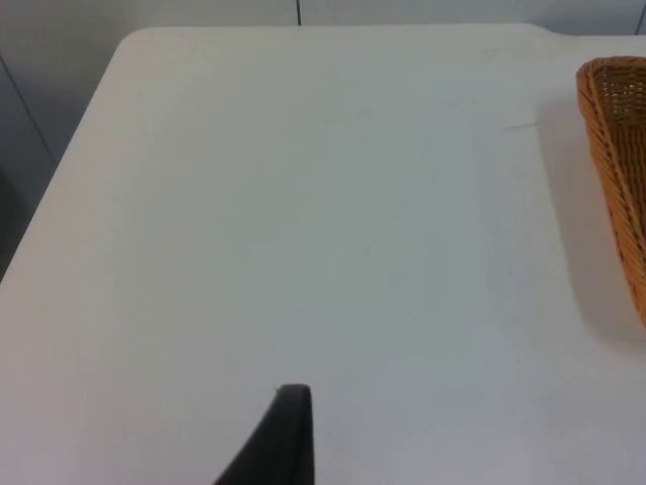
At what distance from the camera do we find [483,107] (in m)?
0.64

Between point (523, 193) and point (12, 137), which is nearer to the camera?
point (523, 193)

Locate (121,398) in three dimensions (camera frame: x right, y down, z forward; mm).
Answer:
(-143, 101, 435)

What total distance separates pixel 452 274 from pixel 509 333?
6.6 centimetres

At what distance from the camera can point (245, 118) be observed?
63.5 cm

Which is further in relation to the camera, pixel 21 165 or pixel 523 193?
pixel 21 165

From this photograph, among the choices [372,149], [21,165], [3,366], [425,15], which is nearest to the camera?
[3,366]

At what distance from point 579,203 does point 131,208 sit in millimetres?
395

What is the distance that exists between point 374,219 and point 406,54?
0.26 meters

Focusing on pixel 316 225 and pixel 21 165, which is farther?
pixel 21 165

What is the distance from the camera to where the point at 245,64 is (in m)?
0.70

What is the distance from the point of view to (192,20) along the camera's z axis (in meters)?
0.76

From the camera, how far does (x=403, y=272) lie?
1.642ft

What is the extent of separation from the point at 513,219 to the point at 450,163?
8.7 centimetres

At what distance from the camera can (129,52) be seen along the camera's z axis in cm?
72.3

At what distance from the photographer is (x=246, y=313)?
0.48 meters

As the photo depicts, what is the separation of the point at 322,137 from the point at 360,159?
50 mm

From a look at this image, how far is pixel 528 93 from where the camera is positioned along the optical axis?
0.65 m

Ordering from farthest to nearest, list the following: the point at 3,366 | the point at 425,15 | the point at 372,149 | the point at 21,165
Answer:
the point at 21,165, the point at 425,15, the point at 372,149, the point at 3,366

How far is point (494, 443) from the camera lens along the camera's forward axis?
1.337 ft

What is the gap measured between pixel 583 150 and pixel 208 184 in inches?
13.92

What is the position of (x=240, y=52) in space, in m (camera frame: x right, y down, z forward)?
(-0.099, -0.232, 0.717)

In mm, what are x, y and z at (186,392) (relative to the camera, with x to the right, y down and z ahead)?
(-99, 97, 436)
